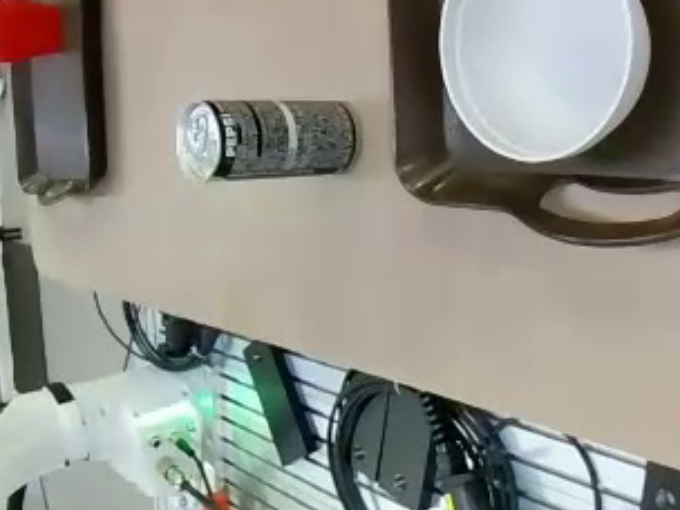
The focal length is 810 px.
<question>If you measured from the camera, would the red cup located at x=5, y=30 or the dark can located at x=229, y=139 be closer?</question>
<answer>Should be the dark can.</answer>
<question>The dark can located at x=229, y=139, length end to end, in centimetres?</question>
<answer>It comes to about 12.0 centimeters.</answer>
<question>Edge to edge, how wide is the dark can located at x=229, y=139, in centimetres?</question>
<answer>That'd be about 4.9 centimeters.</answer>
